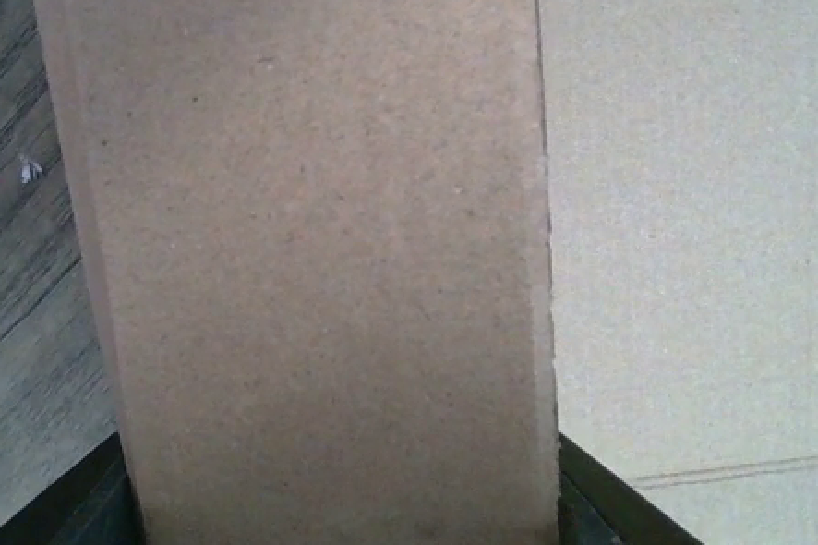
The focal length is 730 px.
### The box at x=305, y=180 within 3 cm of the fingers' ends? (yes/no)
No

